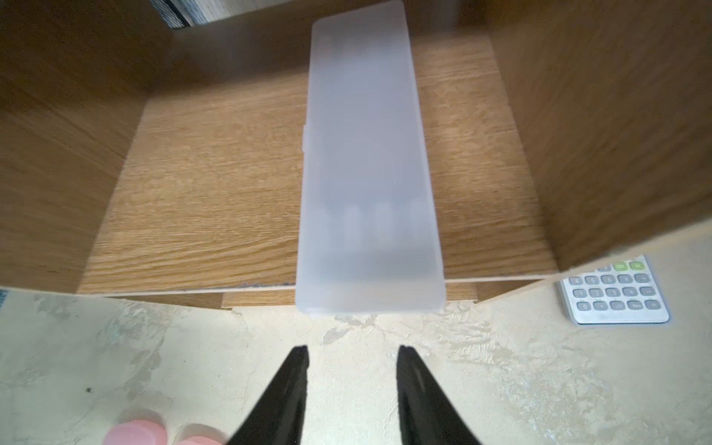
Looking at the image, is the calculator at (614,294) situated on the gripper's left or right?
(1) right
(2) left
1

How far in front of the tool tip does the calculator at (614,294) sit along the gripper's axis, ignoring sideways offset?
(1) 5.1 inches
(2) 8.7 inches
1

